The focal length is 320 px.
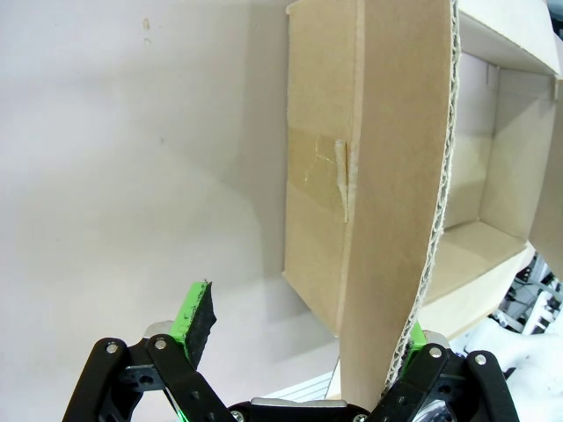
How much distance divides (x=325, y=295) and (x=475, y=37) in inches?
11.02

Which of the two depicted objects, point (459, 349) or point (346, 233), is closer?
point (346, 233)

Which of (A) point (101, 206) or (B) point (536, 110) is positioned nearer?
(A) point (101, 206)

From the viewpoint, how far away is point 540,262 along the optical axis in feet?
4.059

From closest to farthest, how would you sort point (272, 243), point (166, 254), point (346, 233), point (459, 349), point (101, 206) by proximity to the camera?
point (346, 233) < point (101, 206) < point (166, 254) < point (272, 243) < point (459, 349)

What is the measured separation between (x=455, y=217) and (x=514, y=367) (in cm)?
45.4

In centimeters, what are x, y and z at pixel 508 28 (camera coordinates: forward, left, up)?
(19.8, -20.4, 16.8)

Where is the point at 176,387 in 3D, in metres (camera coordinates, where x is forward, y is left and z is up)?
(0.075, 0.029, -0.047)

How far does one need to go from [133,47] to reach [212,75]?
0.065 meters

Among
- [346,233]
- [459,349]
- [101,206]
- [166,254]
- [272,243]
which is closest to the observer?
[346,233]

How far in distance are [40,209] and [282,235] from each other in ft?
0.708

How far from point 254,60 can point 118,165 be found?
0.134m

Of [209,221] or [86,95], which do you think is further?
[209,221]

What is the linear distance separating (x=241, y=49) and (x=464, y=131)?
304 mm

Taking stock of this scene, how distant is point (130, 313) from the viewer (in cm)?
26.2

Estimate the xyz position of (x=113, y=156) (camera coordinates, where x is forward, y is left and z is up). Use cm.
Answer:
(21.4, 12.6, 4.4)

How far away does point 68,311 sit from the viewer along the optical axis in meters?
0.234

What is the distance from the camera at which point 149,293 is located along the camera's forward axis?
10.40 inches

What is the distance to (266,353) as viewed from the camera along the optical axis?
35.3 cm

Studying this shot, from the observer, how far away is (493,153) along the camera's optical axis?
0.400 m

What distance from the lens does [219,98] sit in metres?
0.233

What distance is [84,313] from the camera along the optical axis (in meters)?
0.242

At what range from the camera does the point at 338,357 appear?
1.356 feet
